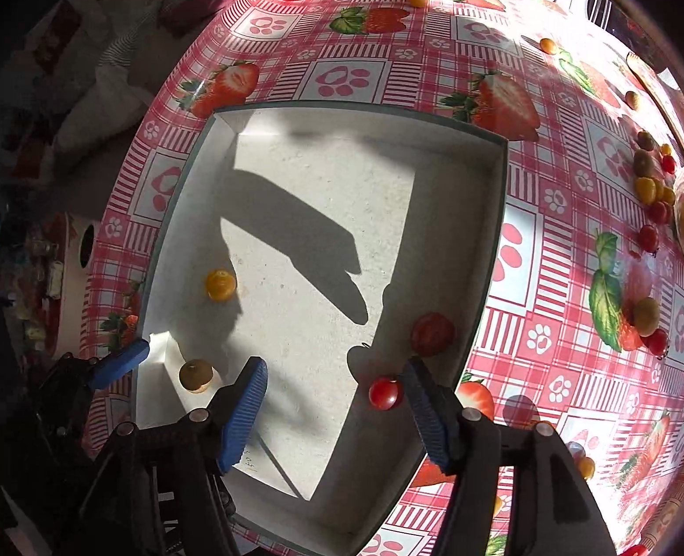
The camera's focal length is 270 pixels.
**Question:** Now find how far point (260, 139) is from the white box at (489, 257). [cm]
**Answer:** Roughly 18.7 centimeters.

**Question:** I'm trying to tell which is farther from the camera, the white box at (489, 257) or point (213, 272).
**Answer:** Point (213, 272) is more distant.

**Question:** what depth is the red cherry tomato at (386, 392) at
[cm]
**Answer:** It's about 13.3 centimeters away.

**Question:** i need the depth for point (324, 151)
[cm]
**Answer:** Its depth is about 17.8 centimeters.

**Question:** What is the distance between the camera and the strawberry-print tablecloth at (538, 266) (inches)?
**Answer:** Depth: 5.5 inches.

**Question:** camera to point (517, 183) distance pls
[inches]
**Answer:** Estimated at 5.8 inches.

